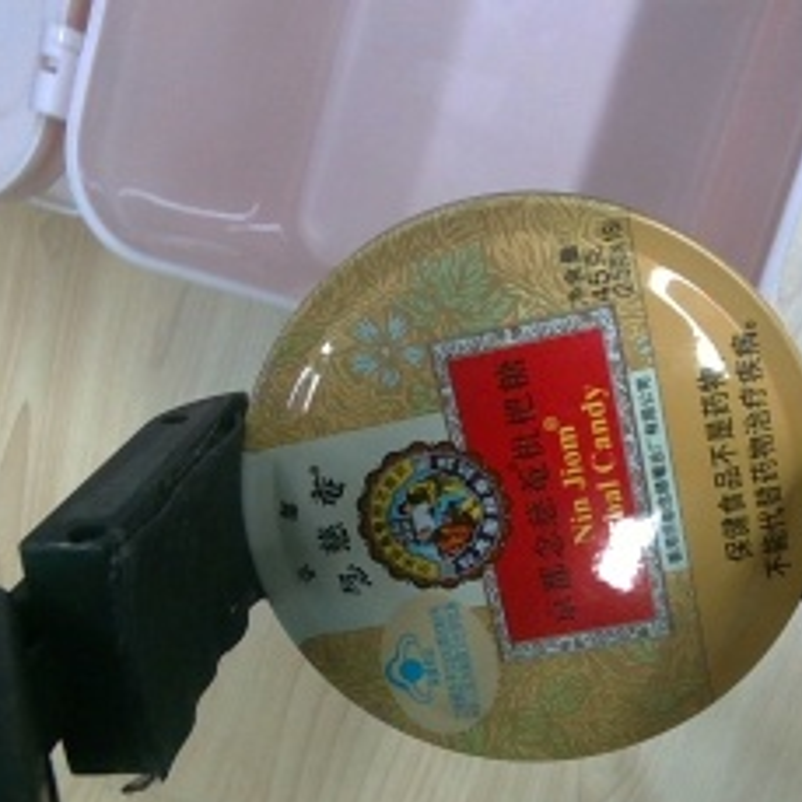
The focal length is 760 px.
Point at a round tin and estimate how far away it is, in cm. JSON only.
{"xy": [534, 464], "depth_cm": 8.7}
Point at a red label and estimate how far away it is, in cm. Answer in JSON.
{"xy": [534, 390], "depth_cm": 8.6}
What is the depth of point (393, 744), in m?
0.321
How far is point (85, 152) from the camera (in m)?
0.174
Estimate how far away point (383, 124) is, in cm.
28.2
